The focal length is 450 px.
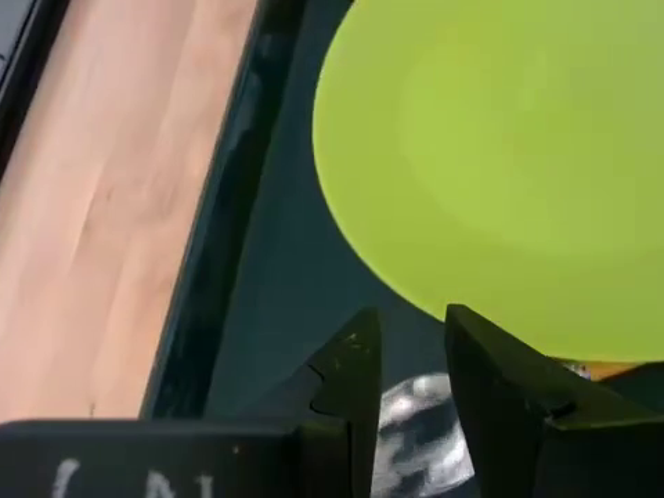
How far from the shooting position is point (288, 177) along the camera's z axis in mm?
264

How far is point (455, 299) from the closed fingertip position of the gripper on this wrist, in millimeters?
73

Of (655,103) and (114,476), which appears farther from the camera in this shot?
(655,103)

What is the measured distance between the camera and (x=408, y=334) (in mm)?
205

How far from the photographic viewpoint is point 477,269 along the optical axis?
0.588ft

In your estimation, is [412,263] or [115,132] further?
[115,132]

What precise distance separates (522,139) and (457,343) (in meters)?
0.147

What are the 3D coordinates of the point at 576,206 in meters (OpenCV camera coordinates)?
(0.102, -0.018, 0.179)

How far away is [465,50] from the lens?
0.760ft

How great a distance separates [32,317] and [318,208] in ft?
0.720

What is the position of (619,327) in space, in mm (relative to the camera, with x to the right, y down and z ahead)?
(101, 28, 148)

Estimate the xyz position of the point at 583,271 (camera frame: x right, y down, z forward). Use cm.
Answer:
(9.6, 0.9, 16.3)

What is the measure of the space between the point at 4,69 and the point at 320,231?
34.5cm

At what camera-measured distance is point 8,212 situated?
14.59 inches

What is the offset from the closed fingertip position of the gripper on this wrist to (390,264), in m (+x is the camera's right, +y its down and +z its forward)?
(0.005, -0.013, 0.082)

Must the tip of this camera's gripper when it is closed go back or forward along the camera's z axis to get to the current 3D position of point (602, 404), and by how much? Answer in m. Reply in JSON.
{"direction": "back", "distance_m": 0.050}

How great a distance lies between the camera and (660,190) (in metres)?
0.166

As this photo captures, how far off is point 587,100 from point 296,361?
186 mm

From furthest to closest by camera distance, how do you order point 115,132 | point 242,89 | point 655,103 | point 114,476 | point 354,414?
point 115,132 → point 242,89 → point 655,103 → point 354,414 → point 114,476

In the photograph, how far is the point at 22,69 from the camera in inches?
15.97

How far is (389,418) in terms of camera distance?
192 millimetres

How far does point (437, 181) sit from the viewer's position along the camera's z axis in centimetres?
20.8

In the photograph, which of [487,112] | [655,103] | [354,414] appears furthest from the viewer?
[487,112]

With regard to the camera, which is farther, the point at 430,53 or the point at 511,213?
the point at 430,53

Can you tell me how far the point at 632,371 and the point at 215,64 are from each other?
312 mm

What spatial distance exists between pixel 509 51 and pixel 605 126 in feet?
0.211

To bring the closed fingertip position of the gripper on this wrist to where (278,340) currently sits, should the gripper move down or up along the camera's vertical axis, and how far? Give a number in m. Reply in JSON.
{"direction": "down", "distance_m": 0.027}
